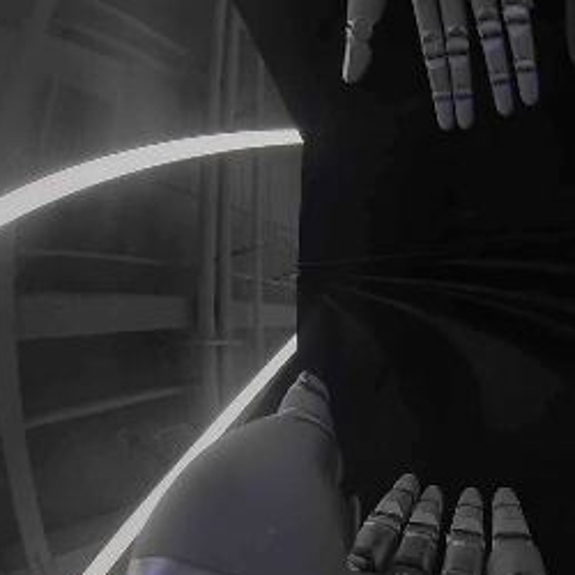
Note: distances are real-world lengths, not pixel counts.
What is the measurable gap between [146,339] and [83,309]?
872 millimetres

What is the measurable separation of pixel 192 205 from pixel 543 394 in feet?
8.572

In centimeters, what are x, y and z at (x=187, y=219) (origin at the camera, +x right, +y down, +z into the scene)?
(-84.1, -48.0, 265.8)

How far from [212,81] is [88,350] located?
1.834 m

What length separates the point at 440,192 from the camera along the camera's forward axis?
1061 mm

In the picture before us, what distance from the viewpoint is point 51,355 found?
1.960 m

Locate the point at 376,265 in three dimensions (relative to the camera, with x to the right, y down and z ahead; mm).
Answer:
(319, -70, 1136)

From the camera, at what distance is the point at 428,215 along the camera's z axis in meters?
1.077

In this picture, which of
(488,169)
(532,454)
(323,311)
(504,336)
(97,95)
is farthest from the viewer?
(97,95)

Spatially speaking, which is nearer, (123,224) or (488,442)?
(488,442)

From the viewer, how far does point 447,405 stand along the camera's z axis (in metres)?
0.786

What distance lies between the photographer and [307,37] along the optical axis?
1160 mm

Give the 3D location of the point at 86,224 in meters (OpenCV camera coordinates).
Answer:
(-1.425, -0.427, 2.057)

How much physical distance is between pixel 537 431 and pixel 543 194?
616 mm

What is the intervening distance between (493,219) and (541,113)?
1.174 ft

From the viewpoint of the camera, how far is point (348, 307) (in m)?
1.184

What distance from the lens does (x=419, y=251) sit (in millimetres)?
1056

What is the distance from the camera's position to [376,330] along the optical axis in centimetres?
105.7

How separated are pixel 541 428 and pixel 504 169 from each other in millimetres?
700

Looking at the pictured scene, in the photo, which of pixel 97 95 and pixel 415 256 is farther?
pixel 97 95

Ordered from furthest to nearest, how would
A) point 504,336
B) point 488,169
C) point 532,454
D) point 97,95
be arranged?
point 97,95
point 488,169
point 504,336
point 532,454

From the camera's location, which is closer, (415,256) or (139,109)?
(415,256)

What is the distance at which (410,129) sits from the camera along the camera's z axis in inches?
46.00
